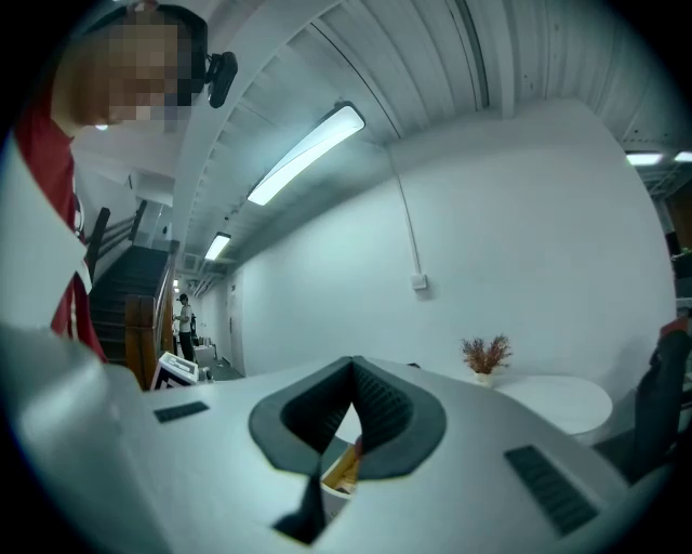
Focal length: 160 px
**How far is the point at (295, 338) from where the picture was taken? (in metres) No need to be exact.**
I'd say 1.63 m.

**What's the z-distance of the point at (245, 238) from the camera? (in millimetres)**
Around 2841 mm.

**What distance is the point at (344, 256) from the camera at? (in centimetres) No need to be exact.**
137 cm from the camera.

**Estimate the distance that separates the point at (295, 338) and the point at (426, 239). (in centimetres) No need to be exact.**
Straight line: 155 cm.

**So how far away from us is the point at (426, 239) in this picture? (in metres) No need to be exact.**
0.98 m from the camera.

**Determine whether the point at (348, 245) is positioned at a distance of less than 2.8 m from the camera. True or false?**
True

